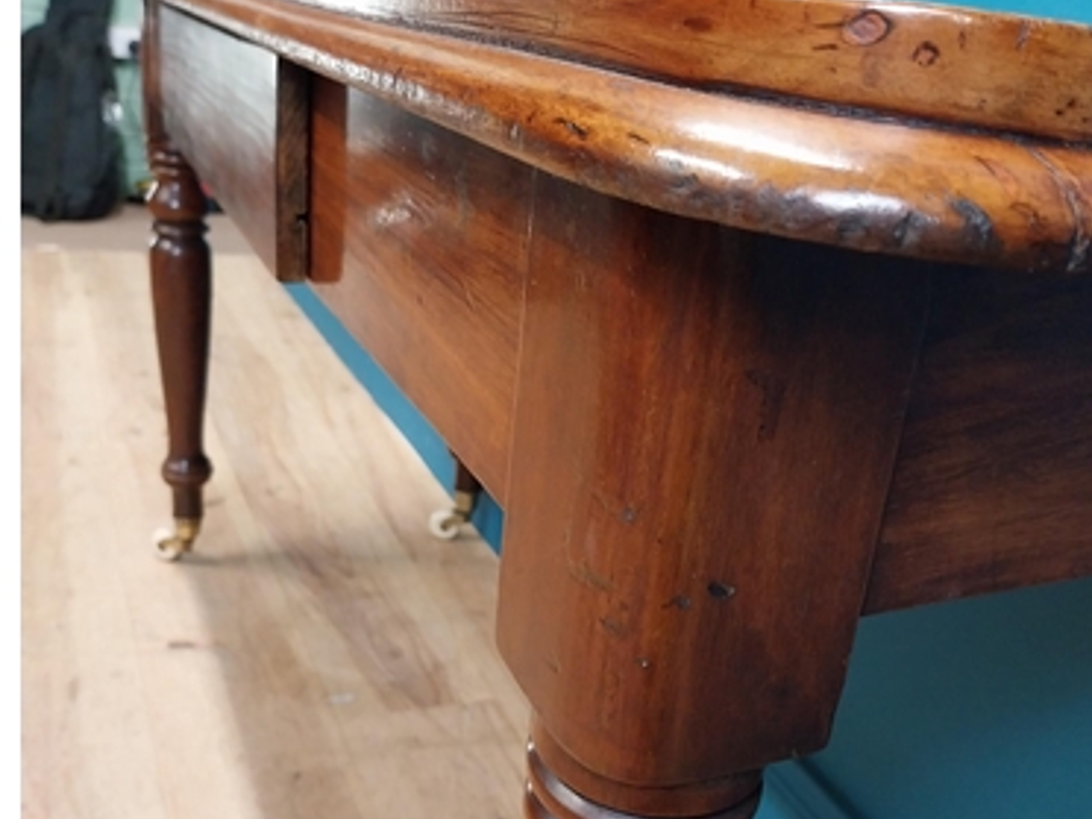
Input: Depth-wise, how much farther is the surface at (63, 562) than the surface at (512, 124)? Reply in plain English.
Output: Measured from the camera, the surface at (63, 562) sits behind the surface at (512, 124) by 153 cm.
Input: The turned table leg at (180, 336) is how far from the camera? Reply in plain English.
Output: Looking through the camera, the turned table leg at (180, 336) is about 254 cm away.
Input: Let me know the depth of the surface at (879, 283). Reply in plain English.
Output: From the lens, the surface at (879, 283) is about 111 cm away.
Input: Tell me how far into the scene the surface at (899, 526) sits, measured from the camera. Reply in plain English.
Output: The distance from the camera to the surface at (899, 526) is 118 cm.
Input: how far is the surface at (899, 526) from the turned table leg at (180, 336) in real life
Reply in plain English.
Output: distance from the turned table leg at (180, 336) to the surface at (899, 526) is roughly 156 cm
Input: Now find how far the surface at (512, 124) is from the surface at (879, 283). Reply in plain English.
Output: Going straight from the surface at (879, 283) to the surface at (512, 124) covers 24 cm.
